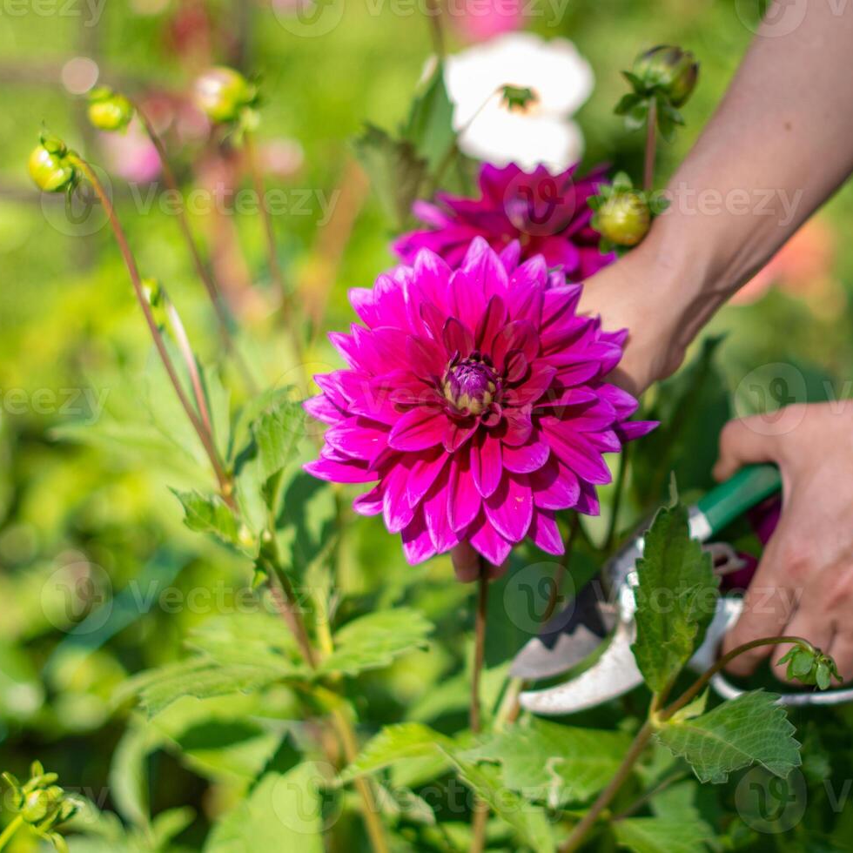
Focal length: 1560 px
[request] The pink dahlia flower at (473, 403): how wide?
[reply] approximately 5.0 inches
